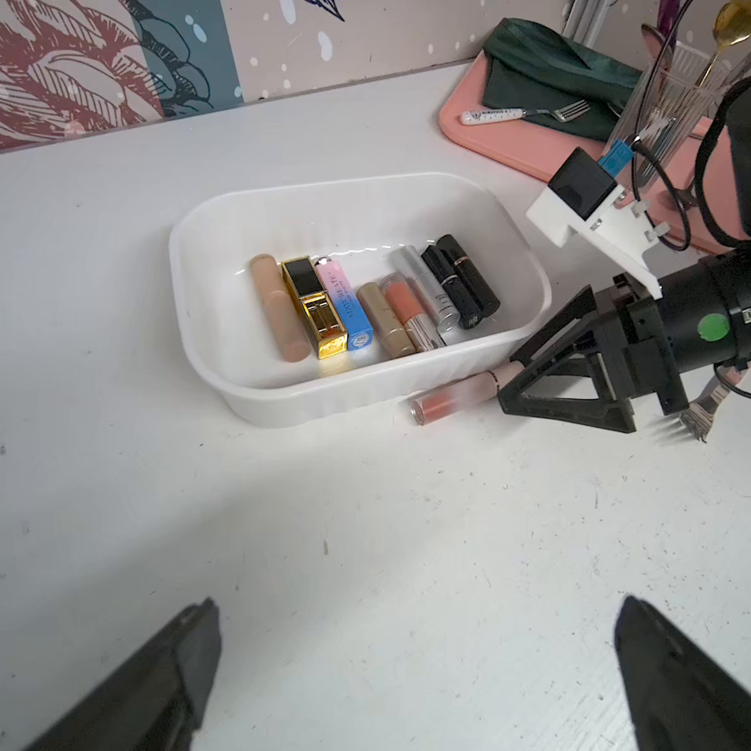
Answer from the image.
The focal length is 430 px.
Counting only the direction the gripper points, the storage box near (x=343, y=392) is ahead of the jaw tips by 17.6 centimetres.
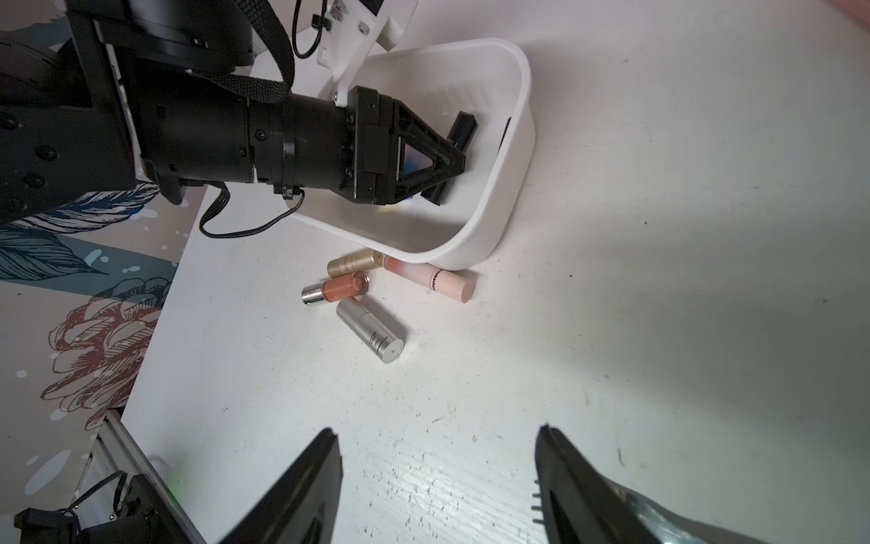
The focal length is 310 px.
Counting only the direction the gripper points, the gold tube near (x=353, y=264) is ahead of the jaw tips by 21.2 centimetres.
